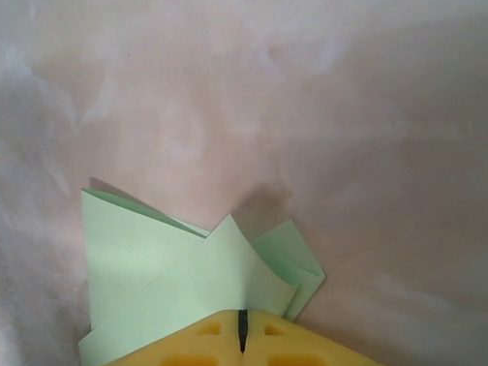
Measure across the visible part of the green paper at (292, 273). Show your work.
Actual span: about 1.7 cm
Endpoints: (270, 232), (307, 301)
Span in pixels = sqrt((307 - 270)^2 + (301 - 232)^2) = 78 px
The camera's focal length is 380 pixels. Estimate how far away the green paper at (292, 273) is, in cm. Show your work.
Distance from the camera = focal length * actual span / span in pixels = 380 * 1.7 / 78 = 8.3 cm
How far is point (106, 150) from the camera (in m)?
0.114
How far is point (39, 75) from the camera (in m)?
0.127
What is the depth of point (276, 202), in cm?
8.3
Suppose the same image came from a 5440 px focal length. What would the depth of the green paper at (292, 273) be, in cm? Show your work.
Distance from the camera = focal length * actual span / span in pixels = 5440 * 1.7 / 78 = 118.6 cm
